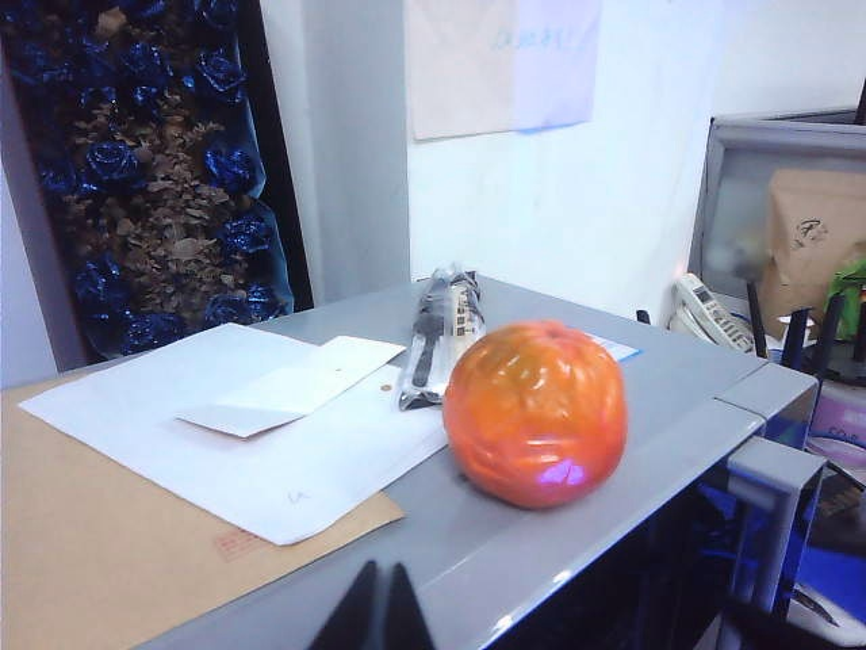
<question>Left or right of the gripper: the brown envelope?</question>
<answer>left</answer>
<question>you're the gripper. is the wrapped packet less than 80 cm from your fingertips?</question>
<answer>yes</answer>
<question>Do I correct left or right to get aligned with the orange?</question>
<answer>right</answer>
<question>How far in front of the end effector tip, along its axis, is the brown envelope? I need it in cm. Leave out the unit.</question>
<answer>10.2</answer>
<question>how far till the fingertips are even with the orange
I need it in cm. Leave out the unit.</question>
<answer>12.2</answer>
